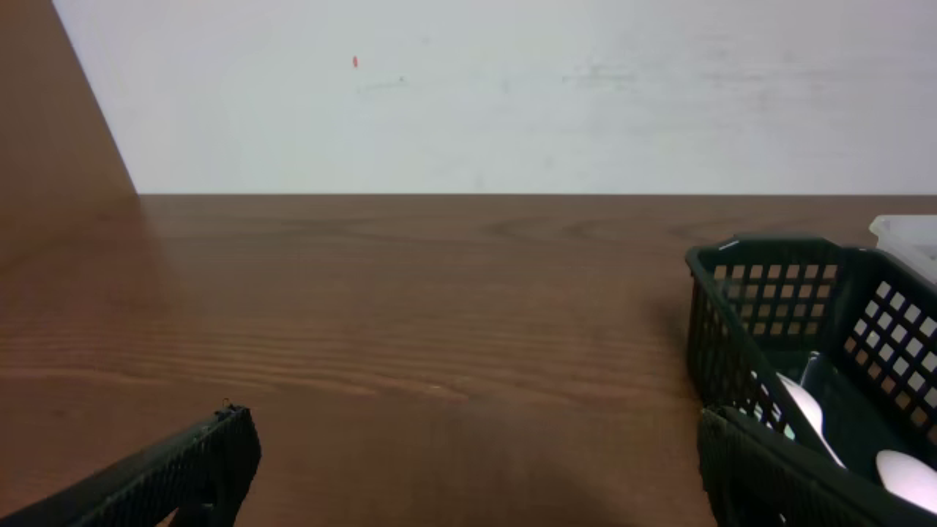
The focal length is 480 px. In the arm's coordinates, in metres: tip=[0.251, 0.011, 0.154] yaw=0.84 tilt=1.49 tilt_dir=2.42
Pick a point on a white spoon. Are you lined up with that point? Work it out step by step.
White spoon: at (909, 477)
Going straight down, the gripper lands: below the picture
Offset right in the picture ≈ 0.225 m
Offset up in the picture ≈ 0.090 m
Picture right, in the arm's axes = (cos(yaw), sin(yaw)) = (cos(0.84), sin(0.84)) = (0.667, 0.745)
Picture up, in the arm's axes = (-sin(yaw), cos(yaw)) = (-0.745, 0.667)
Move = offset right × picture right + offset up × picture up = 0.225 × (0.667, 0.745) + 0.090 × (-0.745, 0.667) = (0.083, 0.228) m
Target = tip + move = (0.251, 0.011) + (0.083, 0.228) = (0.334, 0.239) m
Length of the move = √(0.083² + 0.228²) = 0.243 m
Lined up (within 0.02 m)? 0.243 ≥ 0.02, so no
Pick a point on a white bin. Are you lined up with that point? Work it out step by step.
White bin: at (905, 233)
Going straight down, the gripper lands: below the picture
Offset right in the picture ≈ 0.305 m
Offset up in the picture ≈ 0.235 m
Picture right, in the arm's axes = (cos(yaw), sin(yaw)) = (cos(0.84), sin(0.84)) = (0.667, 0.745)
Picture up, in the arm's axes = (-sin(yaw), cos(yaw)) = (-0.745, 0.667)
Move = offset right × picture right + offset up × picture up = 0.305 × (0.667, 0.745) + 0.235 × (-0.745, 0.667) = (0.028, 0.384) m
Target = tip + move = (0.251, 0.011) + (0.028, 0.384) = (0.279, 0.395) m
Length of the move = √(0.028² + 0.384²) = 0.385 m
Lined up (within 0.02 m)? 0.385 ≥ 0.02, so no
